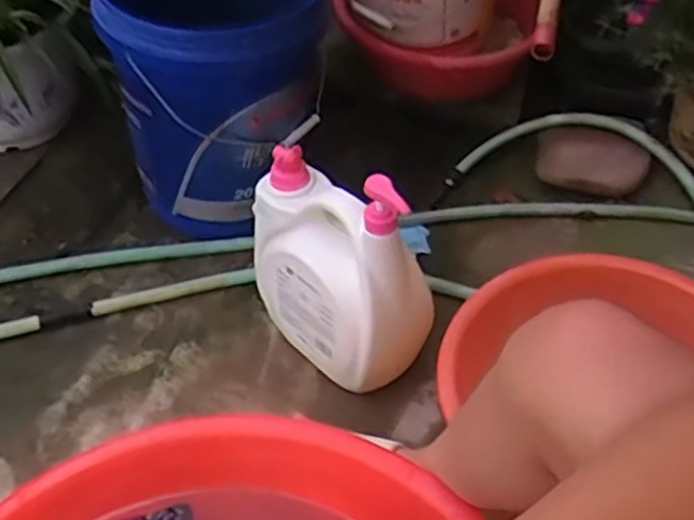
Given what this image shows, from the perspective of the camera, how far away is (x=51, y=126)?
1.20 meters

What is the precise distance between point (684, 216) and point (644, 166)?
0.310 feet

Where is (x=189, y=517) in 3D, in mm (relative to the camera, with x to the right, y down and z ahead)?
(-157, 257, 734)

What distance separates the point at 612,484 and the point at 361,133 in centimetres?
105.7

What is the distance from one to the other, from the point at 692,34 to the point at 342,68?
530 mm

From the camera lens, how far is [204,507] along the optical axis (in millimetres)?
741

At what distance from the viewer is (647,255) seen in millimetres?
1070

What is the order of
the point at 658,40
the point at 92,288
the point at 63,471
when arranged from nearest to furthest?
the point at 63,471, the point at 658,40, the point at 92,288

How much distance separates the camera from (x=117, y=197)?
1.18m

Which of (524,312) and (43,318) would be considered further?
(43,318)

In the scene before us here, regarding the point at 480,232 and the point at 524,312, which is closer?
the point at 524,312

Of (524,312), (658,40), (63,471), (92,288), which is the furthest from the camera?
(92,288)

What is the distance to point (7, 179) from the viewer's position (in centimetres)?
120.7

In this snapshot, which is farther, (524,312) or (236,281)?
(236,281)

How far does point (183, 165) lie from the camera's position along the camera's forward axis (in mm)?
1026

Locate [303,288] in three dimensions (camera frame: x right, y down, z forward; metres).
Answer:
(-0.052, 0.035, 0.889)

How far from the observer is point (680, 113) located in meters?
1.07

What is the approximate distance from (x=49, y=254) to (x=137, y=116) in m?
0.27

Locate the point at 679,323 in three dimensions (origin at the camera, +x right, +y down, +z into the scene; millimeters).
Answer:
(389, 75, 868)

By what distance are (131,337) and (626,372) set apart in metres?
0.77

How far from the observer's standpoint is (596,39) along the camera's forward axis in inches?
48.27

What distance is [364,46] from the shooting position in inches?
46.01

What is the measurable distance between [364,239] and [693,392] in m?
0.46
